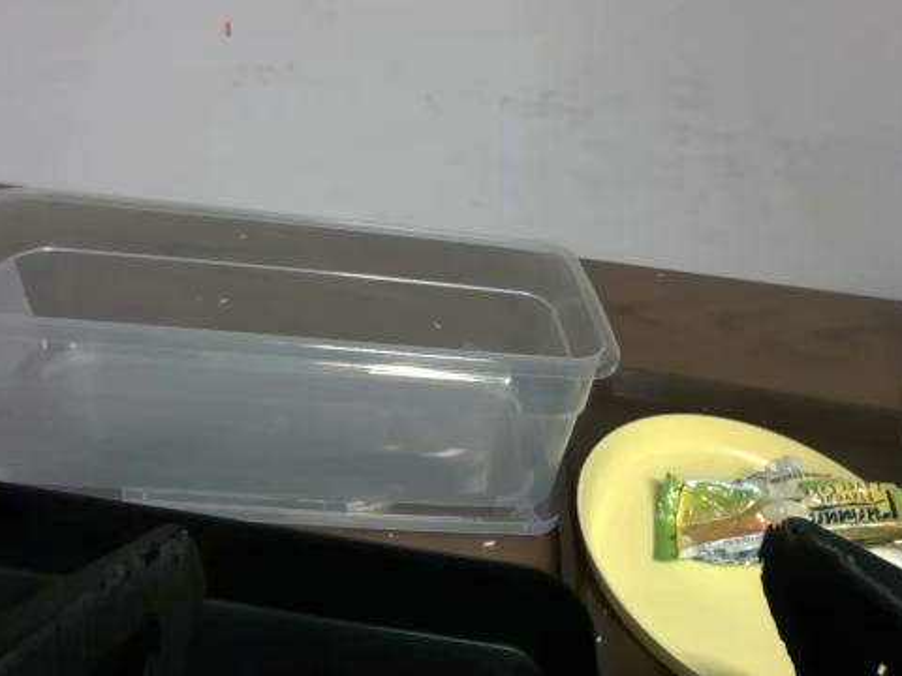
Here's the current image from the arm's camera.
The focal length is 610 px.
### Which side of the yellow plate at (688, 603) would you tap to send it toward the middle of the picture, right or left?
right

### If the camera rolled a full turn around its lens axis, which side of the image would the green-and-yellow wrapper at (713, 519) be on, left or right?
right

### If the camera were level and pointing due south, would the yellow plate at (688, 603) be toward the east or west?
west

